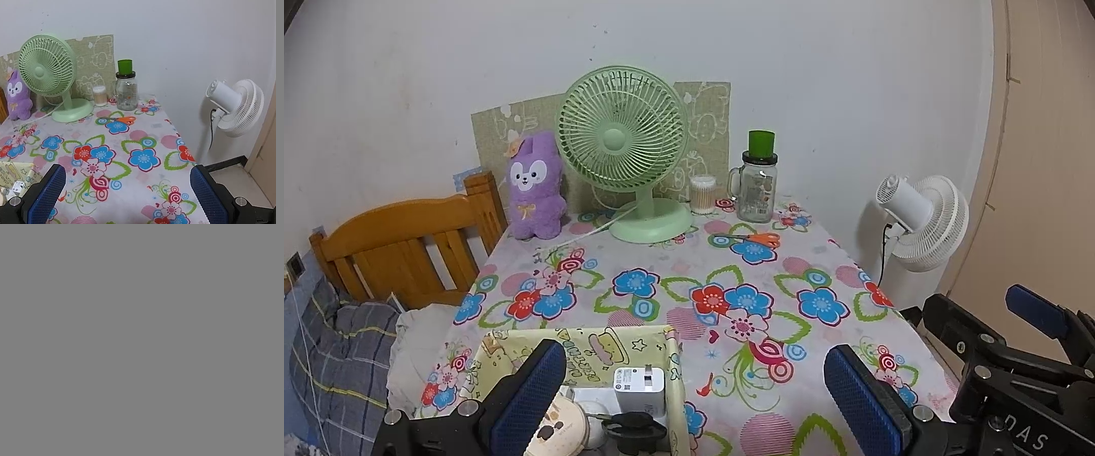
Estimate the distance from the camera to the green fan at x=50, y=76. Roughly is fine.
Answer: 17 inches
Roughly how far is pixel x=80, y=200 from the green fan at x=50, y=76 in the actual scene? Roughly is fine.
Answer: 14 inches
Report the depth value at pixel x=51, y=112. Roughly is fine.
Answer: 24 inches
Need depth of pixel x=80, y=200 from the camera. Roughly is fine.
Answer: 12 inches
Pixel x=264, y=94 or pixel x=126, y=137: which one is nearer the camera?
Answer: pixel x=126, y=137
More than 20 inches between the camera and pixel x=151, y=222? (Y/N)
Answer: N
